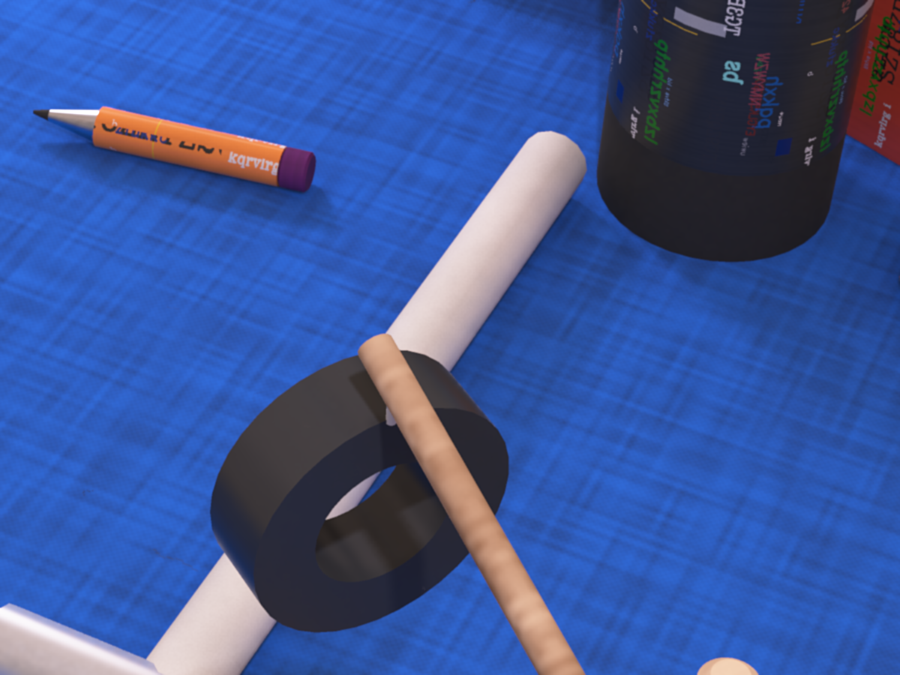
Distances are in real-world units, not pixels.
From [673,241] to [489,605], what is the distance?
0.610 ft

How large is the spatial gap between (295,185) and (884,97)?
0.735 feet

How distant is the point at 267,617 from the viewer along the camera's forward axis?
753 millimetres

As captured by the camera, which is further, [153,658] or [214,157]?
[214,157]

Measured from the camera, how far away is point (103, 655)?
2.381 feet

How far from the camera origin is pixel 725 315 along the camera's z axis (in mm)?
891

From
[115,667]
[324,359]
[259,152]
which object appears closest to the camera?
[115,667]

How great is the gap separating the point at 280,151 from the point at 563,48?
14.4 centimetres

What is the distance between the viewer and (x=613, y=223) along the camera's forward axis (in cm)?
92.4

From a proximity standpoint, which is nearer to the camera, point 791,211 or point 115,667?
point 115,667

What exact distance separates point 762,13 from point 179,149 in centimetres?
22.3

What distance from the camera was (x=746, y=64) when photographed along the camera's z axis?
0.852m

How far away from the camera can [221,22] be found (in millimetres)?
1000

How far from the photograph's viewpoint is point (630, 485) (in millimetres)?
826

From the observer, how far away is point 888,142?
95.8 cm

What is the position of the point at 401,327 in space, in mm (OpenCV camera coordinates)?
(-16, -3, 840)

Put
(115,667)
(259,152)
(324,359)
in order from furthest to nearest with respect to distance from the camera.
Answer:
(259,152) → (324,359) → (115,667)

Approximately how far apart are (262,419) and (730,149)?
40.7 cm

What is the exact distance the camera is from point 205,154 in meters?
0.921

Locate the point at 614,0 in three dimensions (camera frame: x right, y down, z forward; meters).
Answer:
(0.067, -0.137, 1.029)

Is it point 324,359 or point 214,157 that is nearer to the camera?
point 324,359

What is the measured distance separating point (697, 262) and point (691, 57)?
0.087m

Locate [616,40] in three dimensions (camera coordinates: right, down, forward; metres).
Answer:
(0.059, -0.105, 0.894)
